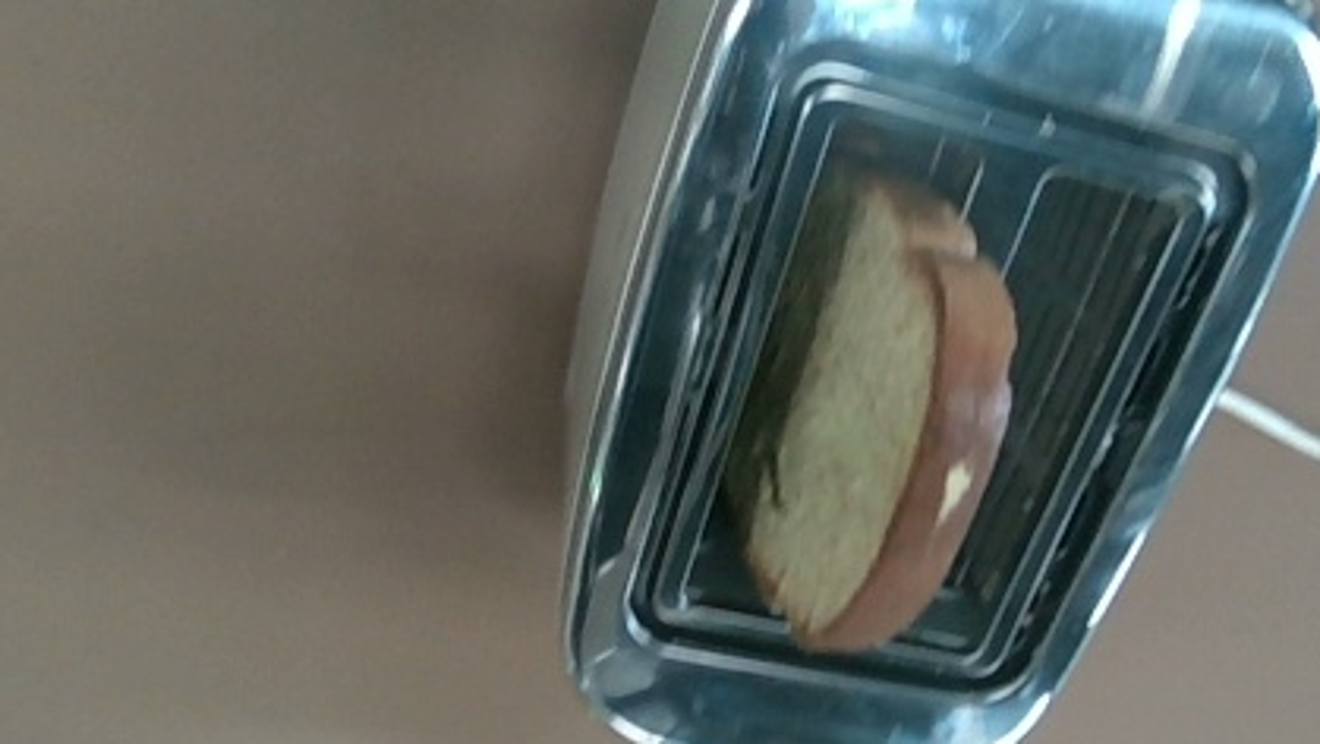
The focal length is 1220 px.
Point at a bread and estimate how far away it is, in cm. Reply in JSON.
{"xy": [871, 430], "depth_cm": 27.1}
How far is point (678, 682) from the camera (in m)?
0.341
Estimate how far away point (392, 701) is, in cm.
56.7
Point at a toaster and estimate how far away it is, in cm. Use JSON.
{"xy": [1060, 52], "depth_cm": 27.0}
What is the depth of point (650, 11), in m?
0.436
